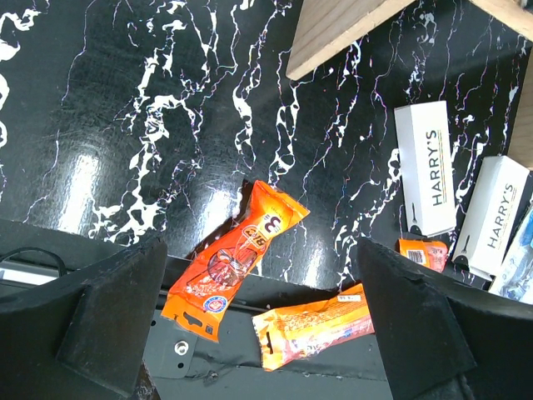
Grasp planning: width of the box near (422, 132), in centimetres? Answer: 6.1 cm
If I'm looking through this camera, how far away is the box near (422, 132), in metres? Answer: 0.398 m
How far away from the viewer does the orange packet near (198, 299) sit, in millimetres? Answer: 327 mm
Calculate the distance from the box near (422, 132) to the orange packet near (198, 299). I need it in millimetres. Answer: 327 mm
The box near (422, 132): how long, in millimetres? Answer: 166 mm
